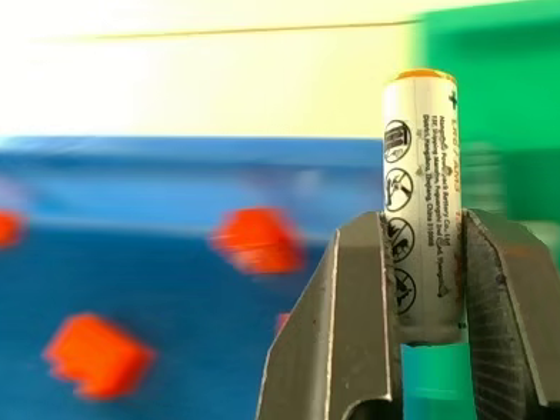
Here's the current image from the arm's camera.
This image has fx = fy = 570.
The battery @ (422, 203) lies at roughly 9.2 cm from the camera.
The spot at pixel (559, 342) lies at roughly 6.0 cm from the camera.
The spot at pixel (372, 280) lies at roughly 7.1 cm from the camera.
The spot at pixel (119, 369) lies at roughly 22.9 cm from the camera.
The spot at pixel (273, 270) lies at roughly 22.5 cm from the camera.
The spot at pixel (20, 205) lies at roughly 27.6 cm from the camera.
